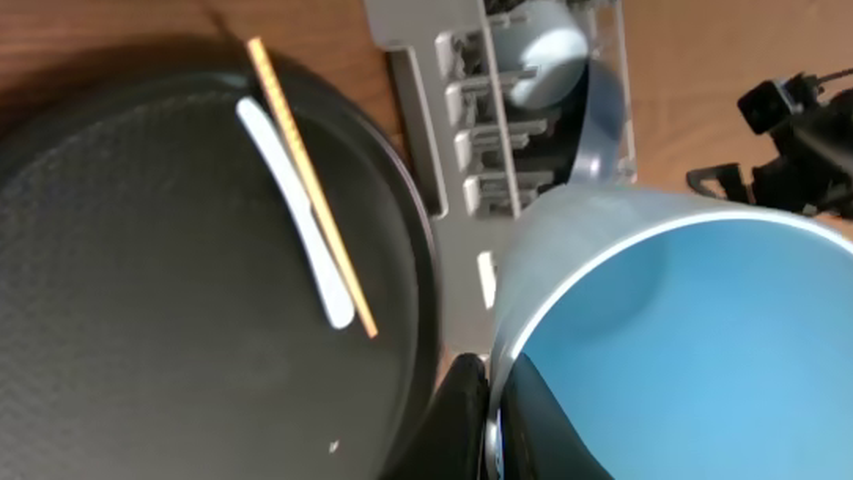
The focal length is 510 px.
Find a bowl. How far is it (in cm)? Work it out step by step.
Location: (545, 59)
Edges: (528, 2), (557, 104)
Apparent size = sqrt((557 - 528)^2 + (104 - 2)^2) = 106 px
Real size: about 10.9 cm
Distance from the camera = focal length * real size / apparent size = 510 * 10.9 / 106 = 52.4 cm
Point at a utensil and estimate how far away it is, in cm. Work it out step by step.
Location: (298, 211)
Edges: (246, 98), (348, 325)
Apparent size = sqrt((348 - 246)^2 + (325 - 98)^2) = 249 px
Real size: about 17.4 cm
Distance from the camera = focal length * real size / apparent size = 510 * 17.4 / 249 = 35.6 cm
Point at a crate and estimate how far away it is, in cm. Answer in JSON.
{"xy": [490, 57], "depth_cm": 39.0}
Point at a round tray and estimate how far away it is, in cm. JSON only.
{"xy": [129, 324], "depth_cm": 25.0}
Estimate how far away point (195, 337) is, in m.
0.281
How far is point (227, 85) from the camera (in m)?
0.291
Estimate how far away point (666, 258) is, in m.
0.145
